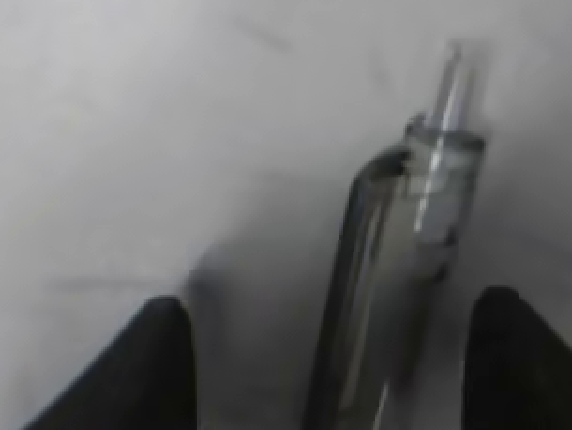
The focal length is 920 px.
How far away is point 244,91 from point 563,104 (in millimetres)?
41

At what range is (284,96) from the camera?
117mm

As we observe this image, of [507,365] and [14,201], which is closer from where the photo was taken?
[507,365]

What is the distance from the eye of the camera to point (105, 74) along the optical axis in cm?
11.8

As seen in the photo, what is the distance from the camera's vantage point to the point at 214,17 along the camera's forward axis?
0.378 ft

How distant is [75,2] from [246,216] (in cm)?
3.4

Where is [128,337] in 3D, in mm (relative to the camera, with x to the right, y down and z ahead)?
(-17, 14, 105)

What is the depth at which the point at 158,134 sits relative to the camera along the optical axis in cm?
11.9

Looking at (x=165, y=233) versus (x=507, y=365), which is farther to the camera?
(x=165, y=233)

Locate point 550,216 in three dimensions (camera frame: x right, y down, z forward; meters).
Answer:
(0.035, 0.000, 0.120)

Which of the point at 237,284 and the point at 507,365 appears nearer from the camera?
the point at 507,365

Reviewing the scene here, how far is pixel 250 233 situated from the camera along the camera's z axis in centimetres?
12.2

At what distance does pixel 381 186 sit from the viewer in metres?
0.117

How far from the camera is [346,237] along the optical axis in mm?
121

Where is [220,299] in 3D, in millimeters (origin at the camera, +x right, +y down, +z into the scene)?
(-9, 11, 125)

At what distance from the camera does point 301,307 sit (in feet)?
0.409

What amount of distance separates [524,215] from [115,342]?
54 mm

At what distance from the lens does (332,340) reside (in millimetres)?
123

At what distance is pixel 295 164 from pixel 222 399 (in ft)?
0.114
